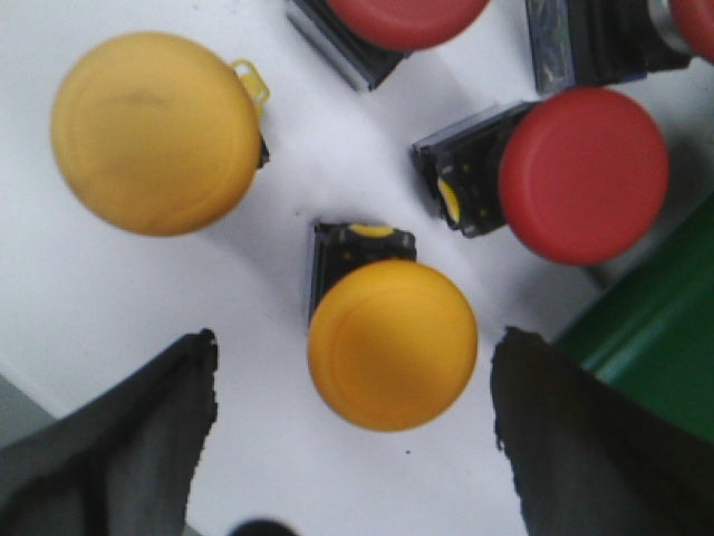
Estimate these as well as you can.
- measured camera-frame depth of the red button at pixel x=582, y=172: 11.8cm
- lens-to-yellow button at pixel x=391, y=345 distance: 11.7cm
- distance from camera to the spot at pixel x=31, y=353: 17.9cm
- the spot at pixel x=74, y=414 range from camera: 8.1cm
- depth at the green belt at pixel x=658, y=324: 13.6cm
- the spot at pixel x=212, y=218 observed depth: 11.0cm
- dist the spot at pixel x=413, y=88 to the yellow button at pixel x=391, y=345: 10.1cm
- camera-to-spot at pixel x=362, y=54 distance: 14.8cm
